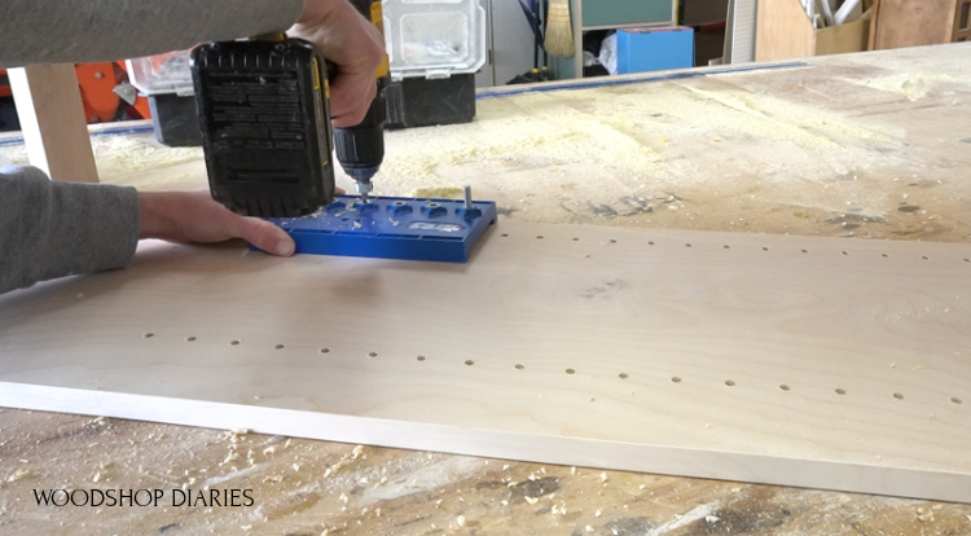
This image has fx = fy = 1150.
Query: In this picture, how far from the camera is the drill battery pack? Use m. Roughly is fine. Number only.
Result: 0.80
Query: Could a parallel gripper set to 0.07 meters close around the drill chuck? (yes/no)
Result: yes
Query: How far should the jaws open to grab the drill battery pack? Use m. Roughly is fine. Number only.
Result: 0.09
Query: How far does the camera sit from the drill chuck? Use m. Roughly is fine. Number only.
Result: 0.91
Query: Compute the real length of the drill chuck. Use m. Roughly is fine. Number only.
Result: 0.07
